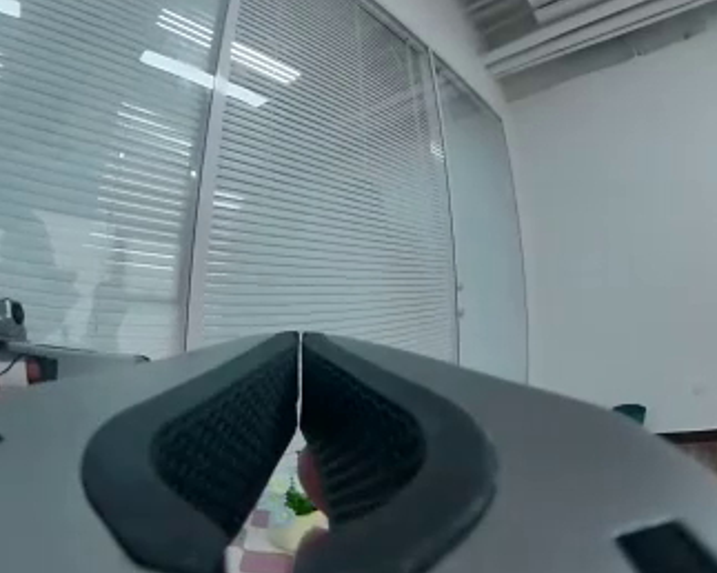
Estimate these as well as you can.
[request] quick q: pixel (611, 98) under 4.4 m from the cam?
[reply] yes
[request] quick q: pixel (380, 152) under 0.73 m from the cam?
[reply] no
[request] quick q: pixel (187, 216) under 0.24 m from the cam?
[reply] no
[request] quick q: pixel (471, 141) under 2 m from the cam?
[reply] yes
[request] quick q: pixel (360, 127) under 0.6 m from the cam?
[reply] no
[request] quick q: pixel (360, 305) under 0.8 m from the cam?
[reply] no
